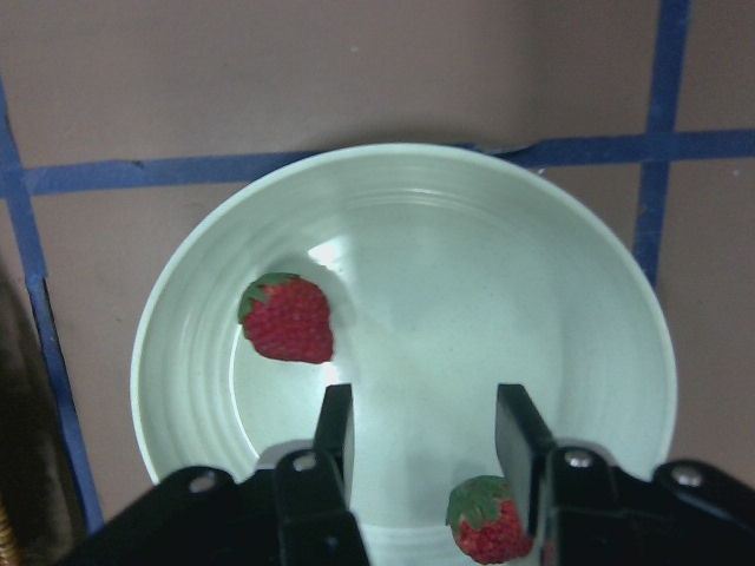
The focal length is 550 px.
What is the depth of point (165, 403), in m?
0.212
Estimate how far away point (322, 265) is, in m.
0.203
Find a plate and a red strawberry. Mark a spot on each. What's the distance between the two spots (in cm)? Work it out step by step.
Plate: pixel (467, 277), depth ~ 20.2 cm
Red strawberry: pixel (284, 311), depth ~ 19.6 cm
Gap in the image plane ~ 6.7 cm
Depth gap = 20.2 - 19.6 = 0.6 cm
Total distance = sqrt(gap in the image plane**2 + depth gap**2) = sqrt(6.7**2 + 0.6**2) = 6.7 cm
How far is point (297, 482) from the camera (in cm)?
10.4
